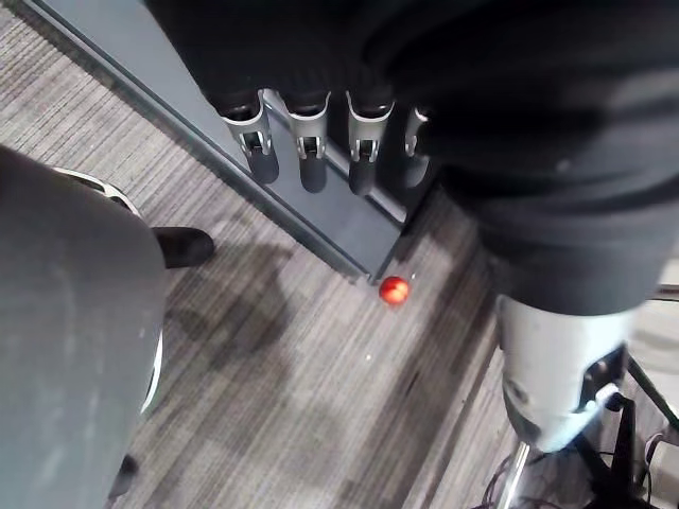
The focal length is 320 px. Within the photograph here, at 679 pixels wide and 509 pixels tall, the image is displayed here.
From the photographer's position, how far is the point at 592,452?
0.86 m

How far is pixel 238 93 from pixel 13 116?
615mm

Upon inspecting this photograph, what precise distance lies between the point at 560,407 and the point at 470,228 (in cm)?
72.6

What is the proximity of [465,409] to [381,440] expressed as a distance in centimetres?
22.9

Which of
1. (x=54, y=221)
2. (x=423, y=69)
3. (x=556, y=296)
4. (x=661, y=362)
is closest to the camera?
(x=423, y=69)

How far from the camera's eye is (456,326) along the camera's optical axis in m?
0.77

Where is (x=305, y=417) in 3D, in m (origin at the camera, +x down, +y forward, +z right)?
(0.294, 0.620, -0.084)

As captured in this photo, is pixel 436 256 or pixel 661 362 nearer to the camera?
pixel 436 256

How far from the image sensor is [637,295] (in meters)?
0.07

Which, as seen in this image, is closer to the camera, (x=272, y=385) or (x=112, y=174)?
(x=112, y=174)

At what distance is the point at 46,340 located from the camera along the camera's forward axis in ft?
0.39

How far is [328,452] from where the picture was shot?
638 mm

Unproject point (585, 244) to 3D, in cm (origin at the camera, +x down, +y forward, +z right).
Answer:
(-0.4, 6.3, 4.6)

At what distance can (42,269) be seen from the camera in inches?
4.76

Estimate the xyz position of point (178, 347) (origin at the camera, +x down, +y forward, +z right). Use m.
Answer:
(0.139, 0.539, -0.283)

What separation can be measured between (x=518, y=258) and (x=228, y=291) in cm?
55.8

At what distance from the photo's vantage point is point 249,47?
0.230ft

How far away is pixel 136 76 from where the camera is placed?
40.8 cm

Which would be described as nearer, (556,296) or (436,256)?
(556,296)

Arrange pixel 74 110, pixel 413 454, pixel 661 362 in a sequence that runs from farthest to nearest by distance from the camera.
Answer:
1. pixel 661 362
2. pixel 413 454
3. pixel 74 110

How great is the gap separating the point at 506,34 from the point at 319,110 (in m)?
0.10

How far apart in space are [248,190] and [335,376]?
1.292ft

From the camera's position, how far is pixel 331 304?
0.64 m
